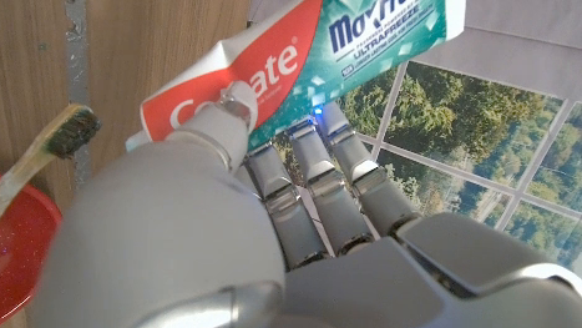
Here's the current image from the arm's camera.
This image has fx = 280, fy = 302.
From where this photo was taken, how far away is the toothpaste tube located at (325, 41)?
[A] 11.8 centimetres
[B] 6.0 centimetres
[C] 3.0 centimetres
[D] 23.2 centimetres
[A] 11.8 centimetres
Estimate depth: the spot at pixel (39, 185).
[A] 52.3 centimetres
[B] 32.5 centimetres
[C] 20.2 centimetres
[B] 32.5 centimetres
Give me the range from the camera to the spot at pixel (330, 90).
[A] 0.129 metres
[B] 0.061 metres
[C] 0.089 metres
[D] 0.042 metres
[A] 0.129 metres
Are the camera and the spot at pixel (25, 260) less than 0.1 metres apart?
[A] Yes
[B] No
[B] No
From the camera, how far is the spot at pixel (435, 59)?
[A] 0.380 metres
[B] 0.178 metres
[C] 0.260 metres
[A] 0.380 metres
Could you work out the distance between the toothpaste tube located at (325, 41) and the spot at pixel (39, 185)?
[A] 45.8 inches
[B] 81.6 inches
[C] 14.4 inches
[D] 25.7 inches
[C] 14.4 inches
